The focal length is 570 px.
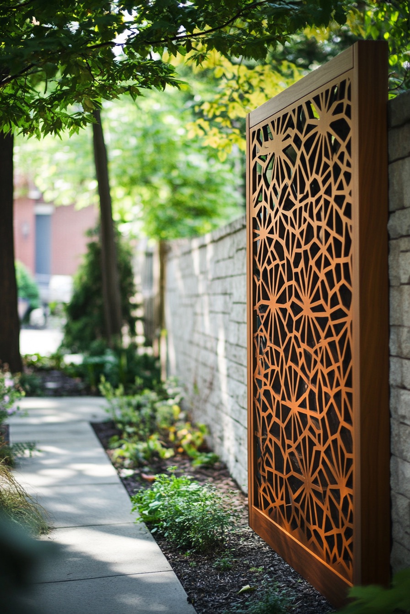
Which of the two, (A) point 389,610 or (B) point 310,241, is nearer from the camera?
(A) point 389,610

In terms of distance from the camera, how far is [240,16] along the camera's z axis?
117 inches

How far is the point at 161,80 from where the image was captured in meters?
3.15

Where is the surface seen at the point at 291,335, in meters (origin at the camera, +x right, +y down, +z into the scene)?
(0.44, 0.15, 2.96)

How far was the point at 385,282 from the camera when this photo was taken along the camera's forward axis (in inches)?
92.8

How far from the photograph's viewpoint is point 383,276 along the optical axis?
2354 mm

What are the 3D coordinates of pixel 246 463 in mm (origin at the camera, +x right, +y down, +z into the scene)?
(297, 1108, 4066)

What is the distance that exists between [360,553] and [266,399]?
1.12 m

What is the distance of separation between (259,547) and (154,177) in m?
9.48

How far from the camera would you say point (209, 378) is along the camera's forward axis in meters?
5.52

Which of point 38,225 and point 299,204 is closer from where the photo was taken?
point 299,204

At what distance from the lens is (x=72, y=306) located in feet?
34.2

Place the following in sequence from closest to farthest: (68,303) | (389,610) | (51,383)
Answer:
(389,610), (51,383), (68,303)

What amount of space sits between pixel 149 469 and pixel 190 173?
8.10m

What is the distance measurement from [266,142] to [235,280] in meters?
1.47

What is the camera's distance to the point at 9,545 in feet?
4.18

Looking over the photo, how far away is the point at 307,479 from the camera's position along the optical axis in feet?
9.24

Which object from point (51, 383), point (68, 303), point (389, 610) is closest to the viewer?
point (389, 610)

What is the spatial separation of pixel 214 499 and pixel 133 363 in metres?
4.93

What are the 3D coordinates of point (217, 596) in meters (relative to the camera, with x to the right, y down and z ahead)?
(0.06, 1.36, 2.69)

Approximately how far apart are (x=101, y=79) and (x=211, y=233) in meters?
2.51

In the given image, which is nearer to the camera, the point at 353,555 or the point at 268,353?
the point at 353,555

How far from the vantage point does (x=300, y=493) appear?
2.92 m
